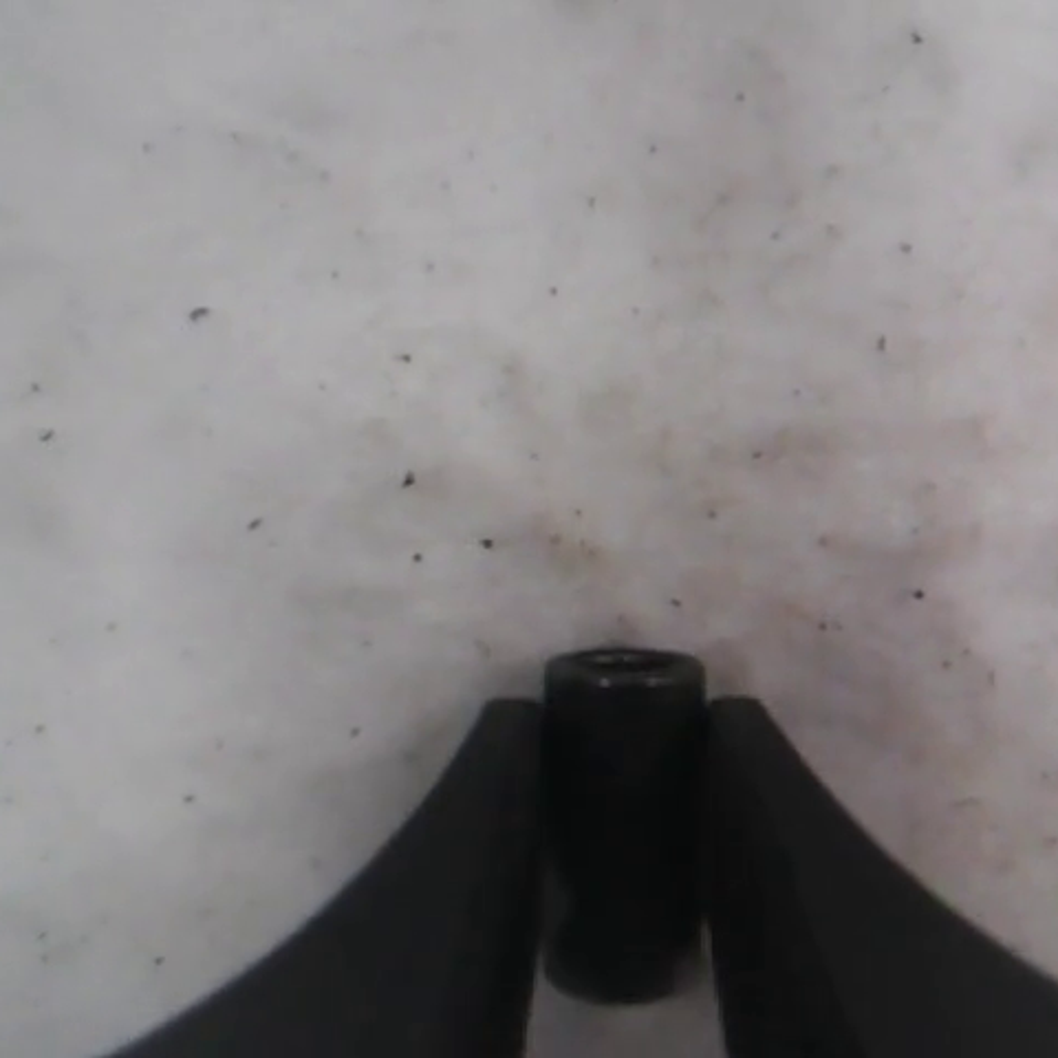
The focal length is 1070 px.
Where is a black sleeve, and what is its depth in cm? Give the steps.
Position in the image: (624, 838)
Edge pixels: (624, 649), (624, 1003)
Apparent size = 1003 − 649 = 354 px
Physical size ≈ 3.4 cm
Depth = focal length × physical size / apparent size = 1070 × 3.4 / 354 = 10.3 cm
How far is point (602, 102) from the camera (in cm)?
12.1
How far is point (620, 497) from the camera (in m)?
0.123
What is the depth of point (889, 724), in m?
0.128
